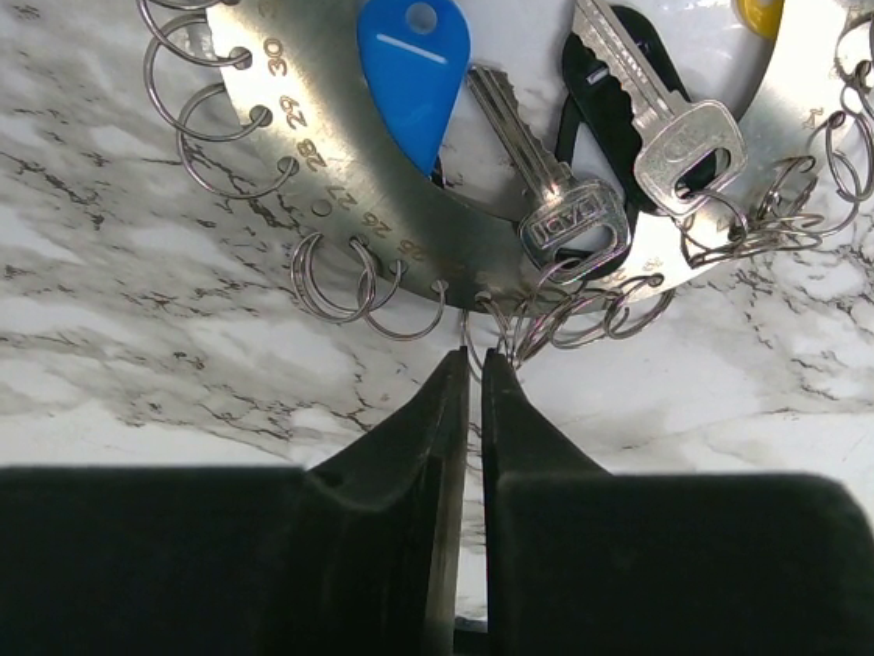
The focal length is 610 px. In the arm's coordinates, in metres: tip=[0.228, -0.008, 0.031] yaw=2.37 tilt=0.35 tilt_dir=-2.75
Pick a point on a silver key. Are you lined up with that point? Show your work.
Silver key: pixel (680, 133)
Spot straight below the gripper: (468, 320)
Offset right in the image ≈ 0.047 m
Offset up in the image ≈ 0.053 m
Image right, in the arm's axes = (cos(yaw), sin(yaw)) = (cos(2.37), sin(2.37)) = (-0.717, 0.697)
Image up, in the arm's axes = (-sin(yaw), cos(yaw)) = (-0.697, -0.717)
Move = offset right × image right + offset up × image up = 0.047 × (-0.717, 0.697) + 0.053 × (-0.697, -0.717) = (-0.071, -0.005) m
Goal = tip + move = (0.228, -0.008) + (-0.071, -0.005) = (0.157, -0.013) m
Distance to move = √((-0.071)² + (-0.005)²) = 0.071 m
Lined up (within 0.02 m)? 0.071 ≥ 0.02, so no
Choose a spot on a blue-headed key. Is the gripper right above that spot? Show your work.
Blue-headed key: pixel (413, 36)
Spot straight below the gripper: (468, 320)
Offset right in the image ≈ -0.009 m
Offset up in the image ≈ 0.074 m
Image right, in the arm's axes = (cos(yaw), sin(yaw)) = (cos(2.37), sin(2.37)) = (-0.717, 0.697)
Image up, in the arm's axes = (-sin(yaw), cos(yaw)) = (-0.697, -0.717)
Move = offset right × image right + offset up × image up = -0.009 × (-0.717, 0.697) + 0.074 × (-0.697, -0.717) = (-0.045, -0.059) m
Goal = tip + move = (0.228, -0.008) + (-0.045, -0.059) = (0.183, -0.067) m
Distance to move = √((-0.045)² + (-0.059)²) = 0.074 m
Lined up (within 0.02 m)? 0.074 ≥ 0.02, so no
